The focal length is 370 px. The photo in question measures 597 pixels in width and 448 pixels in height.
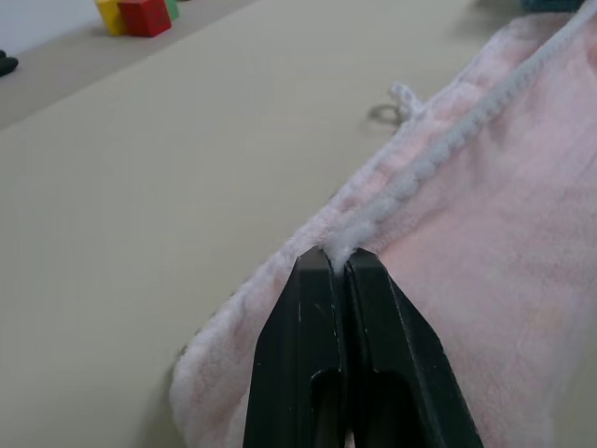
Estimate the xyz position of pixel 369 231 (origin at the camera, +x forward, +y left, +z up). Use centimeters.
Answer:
(10.1, -1.9, -0.2)

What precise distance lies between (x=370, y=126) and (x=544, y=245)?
0.135 metres

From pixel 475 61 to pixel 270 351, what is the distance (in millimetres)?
286

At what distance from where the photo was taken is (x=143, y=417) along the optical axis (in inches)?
4.58

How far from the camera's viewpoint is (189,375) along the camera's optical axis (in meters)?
0.120

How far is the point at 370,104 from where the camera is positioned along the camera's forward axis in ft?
0.845

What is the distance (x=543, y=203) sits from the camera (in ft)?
0.485

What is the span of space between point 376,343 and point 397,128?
0.192 m

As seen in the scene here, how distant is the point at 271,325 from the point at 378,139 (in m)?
0.180

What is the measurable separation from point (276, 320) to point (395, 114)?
20.9cm

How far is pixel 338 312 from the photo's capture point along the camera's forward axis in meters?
0.068

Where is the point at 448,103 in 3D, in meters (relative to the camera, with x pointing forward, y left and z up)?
(0.222, -0.090, 0.075)

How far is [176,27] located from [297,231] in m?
0.428

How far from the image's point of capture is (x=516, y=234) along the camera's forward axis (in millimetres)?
135

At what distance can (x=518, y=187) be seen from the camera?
0.154 meters

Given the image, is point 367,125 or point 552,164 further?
point 367,125

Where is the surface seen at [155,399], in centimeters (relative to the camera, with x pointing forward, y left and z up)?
(11.9, 4.7, -5.7)

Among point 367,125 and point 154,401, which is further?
point 367,125

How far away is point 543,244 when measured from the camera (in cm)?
13.2

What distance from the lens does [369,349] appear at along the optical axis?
61 mm

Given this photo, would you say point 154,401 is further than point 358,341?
Yes

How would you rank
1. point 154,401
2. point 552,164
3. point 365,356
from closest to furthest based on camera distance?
point 365,356 → point 154,401 → point 552,164

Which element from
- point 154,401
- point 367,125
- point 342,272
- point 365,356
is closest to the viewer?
point 365,356
